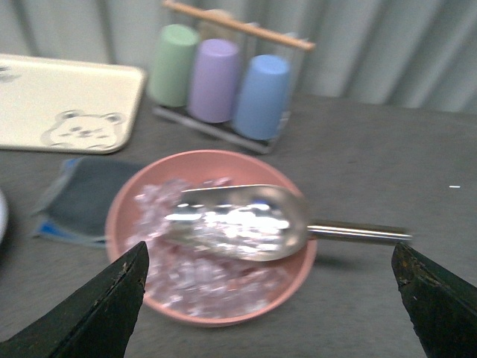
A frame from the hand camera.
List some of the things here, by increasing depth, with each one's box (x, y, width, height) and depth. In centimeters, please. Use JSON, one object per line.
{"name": "metal scoop", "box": [164, 184, 247, 77], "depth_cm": 30.6}
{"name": "pink bowl", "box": [106, 150, 211, 177], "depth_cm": 35.9}
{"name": "dark gray cloth", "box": [34, 157, 109, 90], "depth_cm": 36.7}
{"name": "blue cup", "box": [232, 54, 58, 86], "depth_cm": 42.1}
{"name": "purple cup", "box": [187, 39, 54, 84], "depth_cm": 42.5}
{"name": "green cup", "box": [147, 24, 53, 83], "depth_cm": 44.9}
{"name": "cup drying rack", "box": [152, 0, 163, 154], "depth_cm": 45.7}
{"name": "beige bear tray", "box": [0, 54, 145, 100], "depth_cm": 51.2}

